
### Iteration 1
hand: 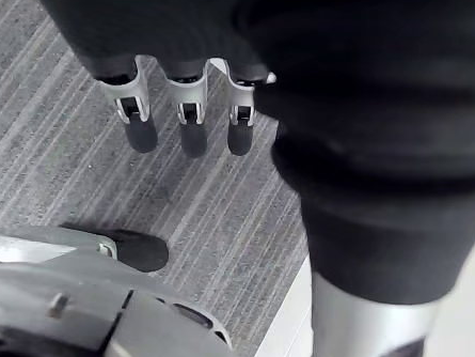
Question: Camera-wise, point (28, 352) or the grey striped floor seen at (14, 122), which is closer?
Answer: point (28, 352)

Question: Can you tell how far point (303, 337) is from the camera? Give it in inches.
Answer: 23

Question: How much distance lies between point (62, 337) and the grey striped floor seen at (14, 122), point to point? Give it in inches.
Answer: 21


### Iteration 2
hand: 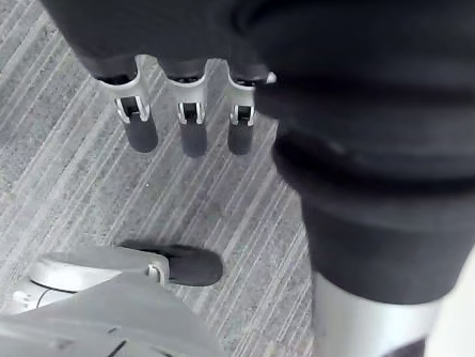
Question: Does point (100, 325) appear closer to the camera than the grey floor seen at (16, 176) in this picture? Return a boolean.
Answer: true

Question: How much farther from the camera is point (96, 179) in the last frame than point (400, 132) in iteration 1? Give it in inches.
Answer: 20

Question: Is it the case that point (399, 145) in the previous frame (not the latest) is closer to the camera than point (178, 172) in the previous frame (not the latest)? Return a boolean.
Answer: true

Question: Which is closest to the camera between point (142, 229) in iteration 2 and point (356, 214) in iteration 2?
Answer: point (356, 214) in iteration 2

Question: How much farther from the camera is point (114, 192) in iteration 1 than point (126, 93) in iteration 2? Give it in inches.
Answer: 16

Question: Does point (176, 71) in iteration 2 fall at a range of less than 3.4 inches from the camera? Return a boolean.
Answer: false

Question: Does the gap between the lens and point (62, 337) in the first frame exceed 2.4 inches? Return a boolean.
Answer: true

